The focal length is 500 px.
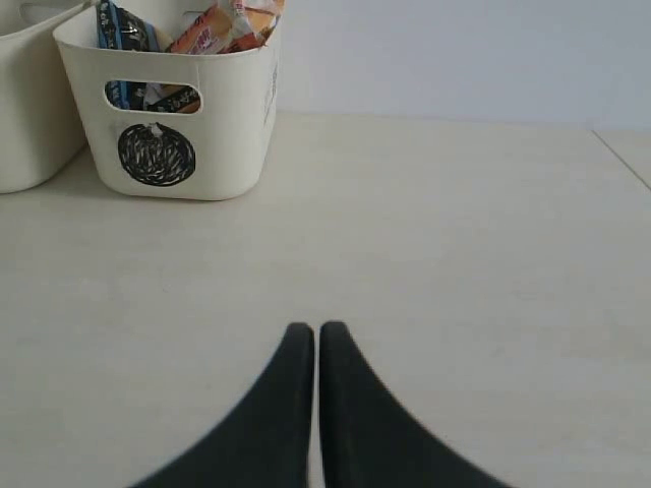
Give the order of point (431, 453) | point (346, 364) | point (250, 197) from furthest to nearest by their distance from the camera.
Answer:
point (250, 197) > point (346, 364) > point (431, 453)

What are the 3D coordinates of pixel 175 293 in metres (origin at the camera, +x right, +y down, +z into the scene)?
(-0.112, 0.053, 0.378)

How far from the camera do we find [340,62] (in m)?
0.633

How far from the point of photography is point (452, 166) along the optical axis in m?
0.567

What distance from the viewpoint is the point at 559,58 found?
0.620 m

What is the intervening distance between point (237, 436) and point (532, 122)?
27.03 inches

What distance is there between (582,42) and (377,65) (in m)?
0.244

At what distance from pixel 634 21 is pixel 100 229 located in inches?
24.64

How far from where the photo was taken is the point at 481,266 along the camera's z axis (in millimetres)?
422

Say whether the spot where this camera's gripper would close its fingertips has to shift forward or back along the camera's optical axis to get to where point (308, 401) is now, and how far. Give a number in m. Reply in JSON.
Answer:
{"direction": "back", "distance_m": 0.035}

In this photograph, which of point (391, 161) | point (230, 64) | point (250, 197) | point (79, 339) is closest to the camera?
point (79, 339)

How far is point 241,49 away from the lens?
1.372 feet

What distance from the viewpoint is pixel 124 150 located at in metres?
0.444

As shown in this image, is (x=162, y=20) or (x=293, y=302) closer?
(x=293, y=302)

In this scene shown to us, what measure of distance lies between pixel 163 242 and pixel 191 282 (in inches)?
2.33

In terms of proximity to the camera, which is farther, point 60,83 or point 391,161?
point 391,161

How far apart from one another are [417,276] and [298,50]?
1.166 feet

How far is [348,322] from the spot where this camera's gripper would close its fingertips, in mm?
246

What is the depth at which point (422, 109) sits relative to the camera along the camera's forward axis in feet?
2.185

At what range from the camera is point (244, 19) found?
0.421 m

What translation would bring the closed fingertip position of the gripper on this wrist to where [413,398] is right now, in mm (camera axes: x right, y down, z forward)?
(56, 77, 193)

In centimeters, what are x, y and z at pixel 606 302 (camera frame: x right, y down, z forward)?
(22.0, 6.2, 39.4)

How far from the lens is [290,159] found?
56.1cm

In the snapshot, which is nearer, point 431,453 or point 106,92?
point 431,453

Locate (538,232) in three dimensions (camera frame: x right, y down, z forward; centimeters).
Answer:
(19.9, 0.8, 46.8)

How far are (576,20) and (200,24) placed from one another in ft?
1.415

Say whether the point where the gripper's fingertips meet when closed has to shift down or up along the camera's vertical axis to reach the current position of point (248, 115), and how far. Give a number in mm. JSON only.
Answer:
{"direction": "up", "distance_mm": 127}
